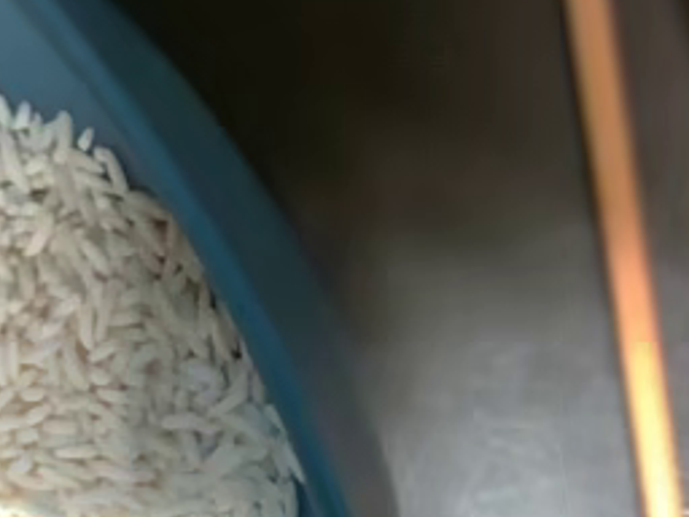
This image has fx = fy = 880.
A string stretched from the surface at <1, 399> to the surface at <526, 297> would measure 7.9 cm.
The 3D distance between the surface at <127, 445> and the surface at <41, 407> comes to 1.4 cm.
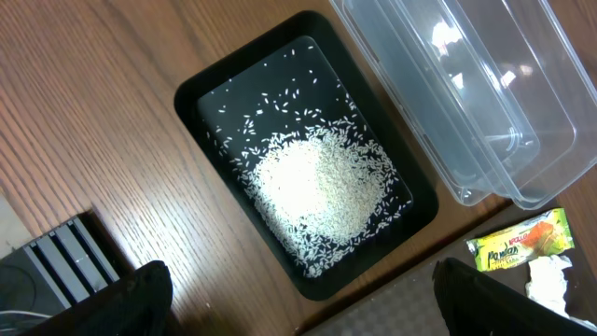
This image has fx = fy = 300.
A string stretched from the surface at <97, 297> to the surface at <233, 23> would measure 33.8 cm.
The 3D distance between the surface at <155, 281> and the surface at <299, 98> comes to 29.5 cm.
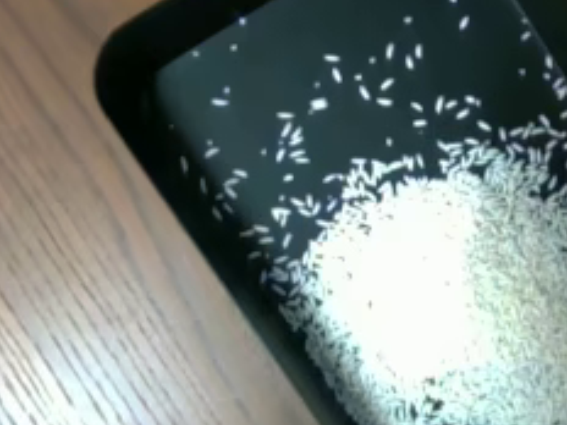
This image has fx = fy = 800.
A string stretched from the surface at <243, 213> to the surface at <240, 181> would measure 1.4 cm.
The 3D distance between the surface at <57, 123> and the surface at <196, 335> comes to 10.6 cm.
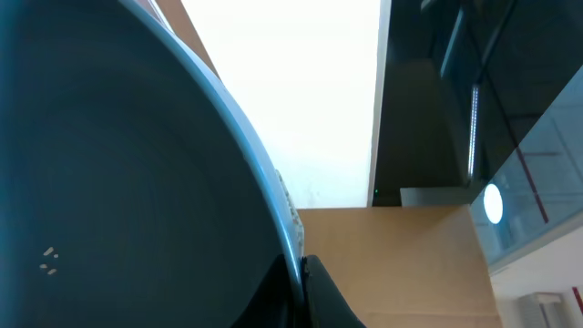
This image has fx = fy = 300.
A string stretched from the surface at <236, 296> to the surface at <213, 50> would measure 60.0 cm.
The 3D distance between the surface at <421, 299> and the surface at <438, 218> comes to 34.1 cm.
